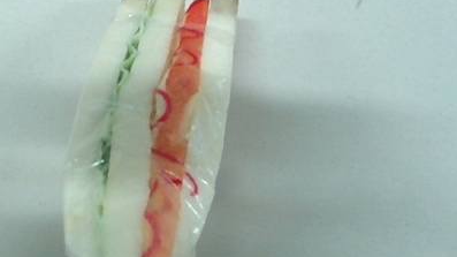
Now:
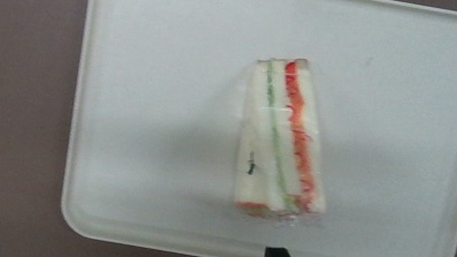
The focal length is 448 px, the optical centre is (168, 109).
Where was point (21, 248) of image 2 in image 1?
out of view
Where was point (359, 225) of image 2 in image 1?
out of view
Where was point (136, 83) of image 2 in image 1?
out of view
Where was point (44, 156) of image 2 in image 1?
out of view
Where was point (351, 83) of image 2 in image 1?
[329, 37]
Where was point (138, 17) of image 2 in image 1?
out of view
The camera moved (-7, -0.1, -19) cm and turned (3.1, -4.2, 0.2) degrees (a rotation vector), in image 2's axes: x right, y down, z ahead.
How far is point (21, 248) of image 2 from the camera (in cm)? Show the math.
In image 1: out of view, so can't triangulate
Estimated depth ≈ 44.6 cm
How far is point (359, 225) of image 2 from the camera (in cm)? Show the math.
In image 1: out of view, so can't triangulate
Estimated depth ≈ 43.1 cm
